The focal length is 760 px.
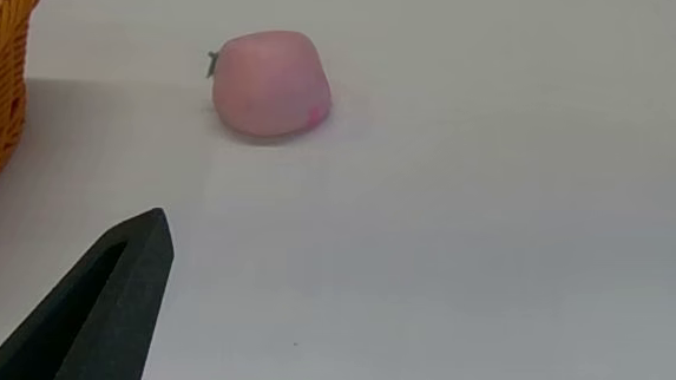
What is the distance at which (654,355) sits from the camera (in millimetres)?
302

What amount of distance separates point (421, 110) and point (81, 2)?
0.861 ft

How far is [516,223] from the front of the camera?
36.7 centimetres

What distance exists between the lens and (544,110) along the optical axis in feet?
1.45

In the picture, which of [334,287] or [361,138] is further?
[361,138]

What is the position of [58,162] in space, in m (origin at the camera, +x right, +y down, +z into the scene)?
(-0.146, -0.014, 0.413)

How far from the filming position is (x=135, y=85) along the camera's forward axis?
1.536 feet

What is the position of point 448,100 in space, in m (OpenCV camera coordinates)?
(0.066, -0.051, 0.449)

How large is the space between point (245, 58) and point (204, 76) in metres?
0.07

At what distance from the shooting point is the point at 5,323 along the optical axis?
32.7cm

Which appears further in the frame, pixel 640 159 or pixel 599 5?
pixel 599 5

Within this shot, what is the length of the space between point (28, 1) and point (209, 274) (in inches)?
6.64

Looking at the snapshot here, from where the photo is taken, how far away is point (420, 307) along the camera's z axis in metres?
0.33

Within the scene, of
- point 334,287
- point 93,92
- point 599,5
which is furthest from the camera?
point 599,5

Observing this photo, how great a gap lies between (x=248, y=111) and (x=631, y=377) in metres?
0.23

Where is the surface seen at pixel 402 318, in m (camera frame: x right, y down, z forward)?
(0.028, 0.055, 0.322)

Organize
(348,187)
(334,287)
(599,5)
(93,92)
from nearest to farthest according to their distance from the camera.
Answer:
1. (334,287)
2. (348,187)
3. (93,92)
4. (599,5)

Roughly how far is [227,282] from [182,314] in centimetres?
2.5

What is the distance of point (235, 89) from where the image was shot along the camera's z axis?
16.13 inches

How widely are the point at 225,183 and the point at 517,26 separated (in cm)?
24.1

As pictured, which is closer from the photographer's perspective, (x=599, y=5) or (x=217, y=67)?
(x=217, y=67)

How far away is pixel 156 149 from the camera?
41.8 centimetres

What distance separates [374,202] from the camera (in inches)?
15.02
